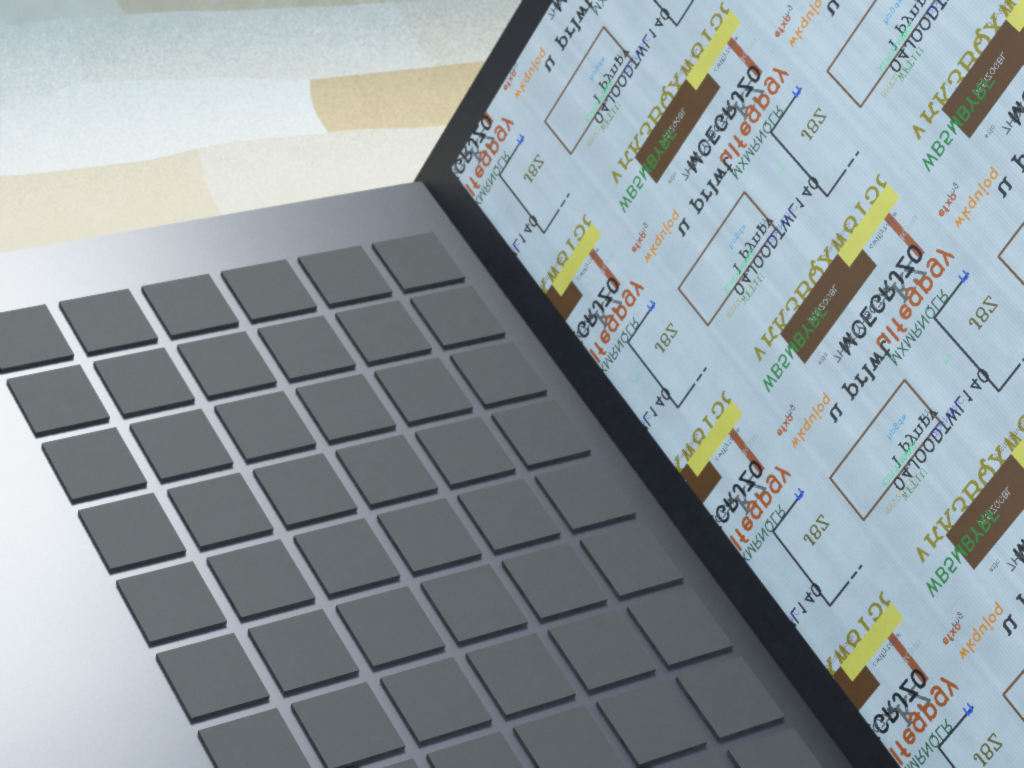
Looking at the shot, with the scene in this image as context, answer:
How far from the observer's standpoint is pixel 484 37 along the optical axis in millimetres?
645

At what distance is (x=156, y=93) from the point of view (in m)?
0.595

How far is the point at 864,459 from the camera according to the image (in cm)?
47.3

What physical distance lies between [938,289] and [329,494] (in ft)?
0.421

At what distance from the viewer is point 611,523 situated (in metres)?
0.506

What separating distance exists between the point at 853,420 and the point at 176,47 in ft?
0.729

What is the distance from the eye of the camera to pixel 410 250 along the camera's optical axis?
0.553 metres

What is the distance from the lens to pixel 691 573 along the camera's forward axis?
0.501m

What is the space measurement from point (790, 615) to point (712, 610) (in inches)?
0.69

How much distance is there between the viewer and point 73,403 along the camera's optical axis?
0.493 meters

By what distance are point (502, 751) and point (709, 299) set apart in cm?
10.9

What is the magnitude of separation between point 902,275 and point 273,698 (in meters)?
0.145

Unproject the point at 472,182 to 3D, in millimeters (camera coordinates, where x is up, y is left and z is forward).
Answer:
(47, 9, 560)

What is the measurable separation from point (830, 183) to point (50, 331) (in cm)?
16.4

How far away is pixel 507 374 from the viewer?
1.740ft

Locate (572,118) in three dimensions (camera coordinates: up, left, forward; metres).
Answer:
(0.059, -0.013, 0.537)

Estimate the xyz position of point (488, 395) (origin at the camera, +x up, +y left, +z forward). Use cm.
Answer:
(-0.2, 0.5, 52.4)

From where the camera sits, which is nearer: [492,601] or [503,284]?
[492,601]

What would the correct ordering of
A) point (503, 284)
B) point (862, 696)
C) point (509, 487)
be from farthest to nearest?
point (503, 284)
point (509, 487)
point (862, 696)

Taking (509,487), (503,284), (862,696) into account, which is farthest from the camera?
(503,284)

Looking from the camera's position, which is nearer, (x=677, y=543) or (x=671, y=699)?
(x=671, y=699)

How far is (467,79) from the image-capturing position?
2.065 feet
